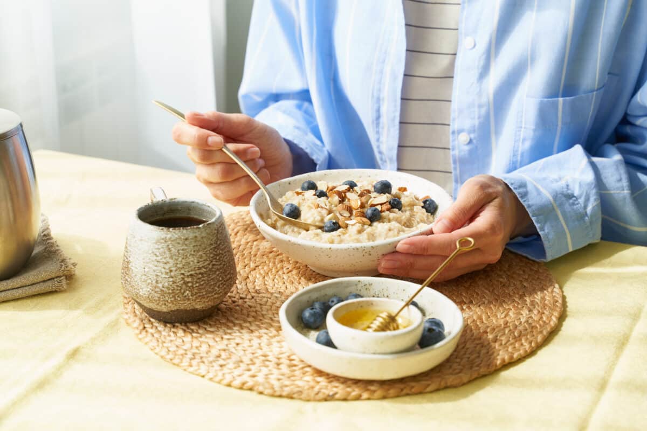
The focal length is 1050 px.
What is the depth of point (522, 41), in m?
1.055
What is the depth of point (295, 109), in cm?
125.4
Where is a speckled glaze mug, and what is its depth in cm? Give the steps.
Position in the image: (178, 259)
Endpoints: (172, 199), (183, 321)
Size in the image = √((183 − 172)² + (321 − 199)²) = 122 px
Actual size ≈ 9.7 cm
Distance = focal length × actual size ÷ size in the image = 1050 × 9.7 ÷ 122 = 83.5 cm
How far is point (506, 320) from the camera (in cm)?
86.5
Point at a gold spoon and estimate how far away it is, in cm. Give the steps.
Position in the image: (249, 172)
Endpoints: (154, 100), (319, 228)
Size in the image = √((319 − 154)² + (228 − 100)²) = 209 px
Actual size ≈ 19.8 cm
Distance = focal length × actual size ÷ size in the image = 1050 × 19.8 ÷ 209 = 99.5 cm
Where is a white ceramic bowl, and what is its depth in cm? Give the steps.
Position in the image: (341, 252)
Endpoints: (265, 237), (449, 202)
Size in the image = √((449 − 265)² + (237 − 202)²) = 187 px
Actual size ≈ 16.4 cm
Distance = focal length × actual size ÷ size in the image = 1050 × 16.4 ÷ 187 = 92.1 cm
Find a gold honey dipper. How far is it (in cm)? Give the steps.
Position in the image: (392, 319)
Endpoints: (369, 331), (471, 237)
Size in the image = √((471 − 369)² + (331 − 237)²) = 139 px
Actual size ≈ 10.4 cm
Distance = focal length × actual size ÷ size in the image = 1050 × 10.4 ÷ 139 = 78.6 cm
